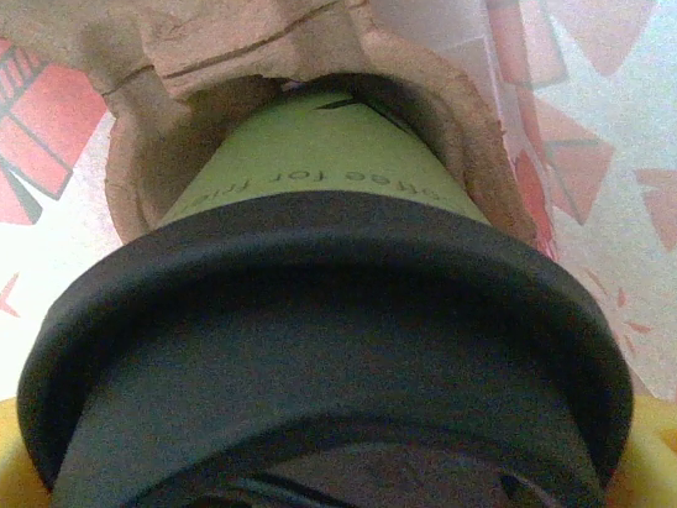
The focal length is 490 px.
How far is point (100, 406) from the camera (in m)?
0.066
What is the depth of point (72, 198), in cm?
17.4
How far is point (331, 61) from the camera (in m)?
0.119
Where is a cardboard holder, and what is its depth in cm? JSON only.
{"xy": [240, 0], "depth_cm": 12.0}
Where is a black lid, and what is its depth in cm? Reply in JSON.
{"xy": [325, 310], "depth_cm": 6.1}
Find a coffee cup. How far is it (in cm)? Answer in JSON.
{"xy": [325, 168], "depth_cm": 8.2}
